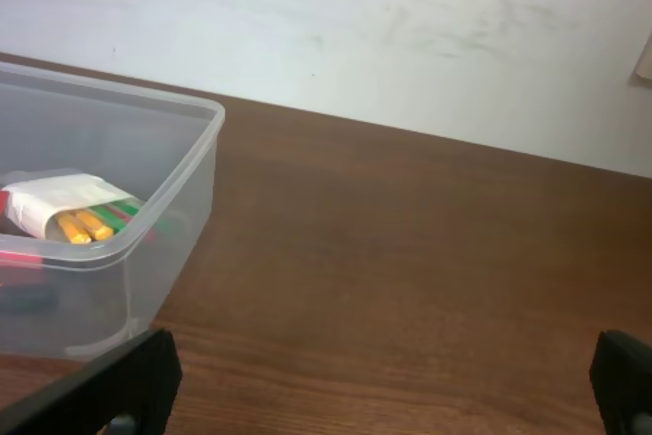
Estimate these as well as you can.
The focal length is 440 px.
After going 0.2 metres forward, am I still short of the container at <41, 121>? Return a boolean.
true
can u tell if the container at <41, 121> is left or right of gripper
left
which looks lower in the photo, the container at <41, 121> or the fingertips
the fingertips
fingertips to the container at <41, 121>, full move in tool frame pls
0.274 metres to the left / 0.023 metres down / 0.265 metres forward
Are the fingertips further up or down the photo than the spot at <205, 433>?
up
